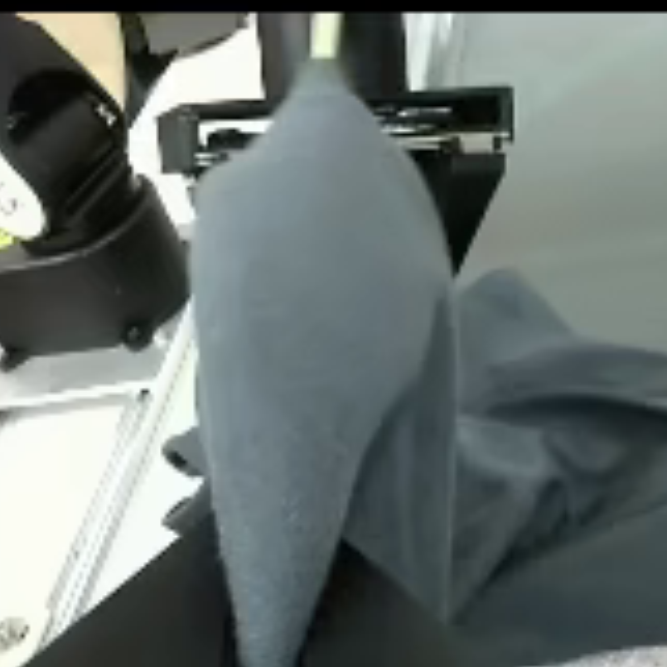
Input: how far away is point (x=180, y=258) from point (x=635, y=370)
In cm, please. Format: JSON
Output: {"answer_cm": 31.1}
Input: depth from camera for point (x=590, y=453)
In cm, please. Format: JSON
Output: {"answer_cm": 42.9}
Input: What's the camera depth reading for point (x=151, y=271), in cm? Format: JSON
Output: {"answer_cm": 61.8}
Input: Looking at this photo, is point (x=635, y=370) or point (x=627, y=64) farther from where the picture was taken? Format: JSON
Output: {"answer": "point (x=627, y=64)"}
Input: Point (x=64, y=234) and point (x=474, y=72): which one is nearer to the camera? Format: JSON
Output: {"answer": "point (x=64, y=234)"}
